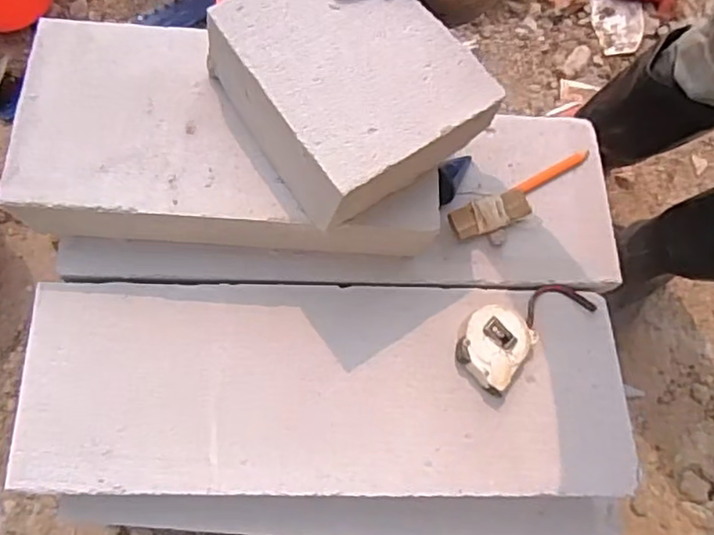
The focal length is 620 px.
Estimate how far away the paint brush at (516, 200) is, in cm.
67.0
